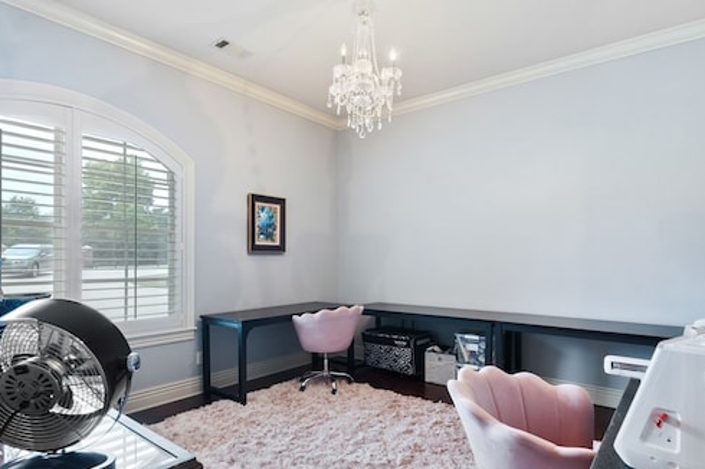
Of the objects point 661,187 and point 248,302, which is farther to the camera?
point 248,302

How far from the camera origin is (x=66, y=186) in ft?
9.31

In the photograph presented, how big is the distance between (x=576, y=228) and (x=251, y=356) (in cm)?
306

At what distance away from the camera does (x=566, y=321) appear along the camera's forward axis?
330 centimetres

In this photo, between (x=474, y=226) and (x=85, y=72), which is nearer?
(x=85, y=72)

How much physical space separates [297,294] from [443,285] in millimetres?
1511

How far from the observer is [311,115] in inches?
183

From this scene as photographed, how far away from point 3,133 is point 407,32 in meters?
2.66

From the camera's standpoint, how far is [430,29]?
3090mm

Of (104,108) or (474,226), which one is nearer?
(104,108)

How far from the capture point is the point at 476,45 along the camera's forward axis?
3.34 m

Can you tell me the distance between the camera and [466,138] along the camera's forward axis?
4.14 metres

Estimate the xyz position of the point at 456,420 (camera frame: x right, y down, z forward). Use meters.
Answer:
(0.73, 1.32, 2.96)

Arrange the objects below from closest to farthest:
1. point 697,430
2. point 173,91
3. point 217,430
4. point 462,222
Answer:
point 697,430, point 217,430, point 173,91, point 462,222

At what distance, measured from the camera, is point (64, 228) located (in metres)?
2.81

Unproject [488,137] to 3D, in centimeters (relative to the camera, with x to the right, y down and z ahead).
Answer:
(124, -88, 401)

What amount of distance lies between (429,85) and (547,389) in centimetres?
314

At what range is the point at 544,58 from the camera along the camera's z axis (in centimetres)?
357

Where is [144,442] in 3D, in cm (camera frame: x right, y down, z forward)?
(-49, 49, 98)

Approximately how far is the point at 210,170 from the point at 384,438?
254 cm

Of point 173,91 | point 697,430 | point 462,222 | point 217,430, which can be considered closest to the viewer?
point 697,430

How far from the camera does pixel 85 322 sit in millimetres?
809

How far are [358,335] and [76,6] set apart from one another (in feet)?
12.2
